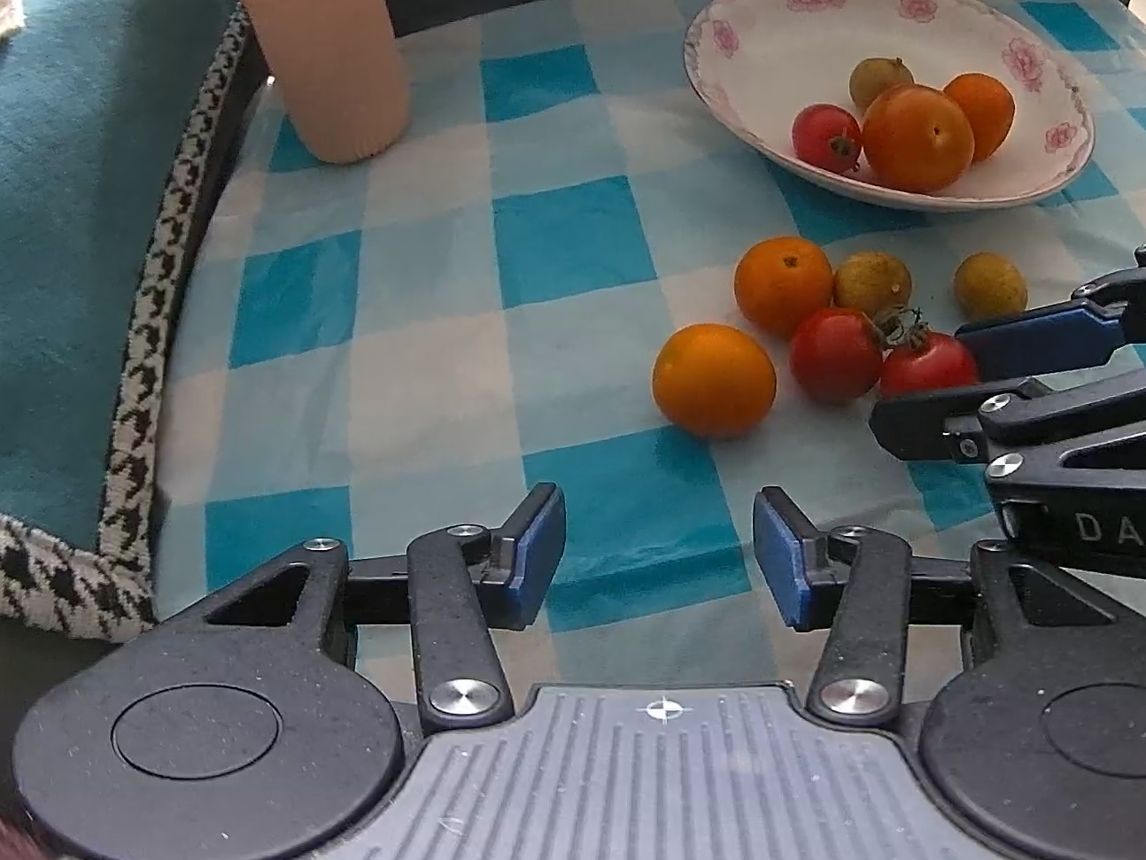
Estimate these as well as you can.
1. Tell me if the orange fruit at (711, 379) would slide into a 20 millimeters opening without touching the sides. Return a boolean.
false
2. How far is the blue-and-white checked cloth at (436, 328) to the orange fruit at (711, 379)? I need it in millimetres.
100 millimeters
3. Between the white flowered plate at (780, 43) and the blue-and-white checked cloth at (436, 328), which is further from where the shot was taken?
the white flowered plate
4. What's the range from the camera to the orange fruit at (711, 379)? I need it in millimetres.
172 millimeters
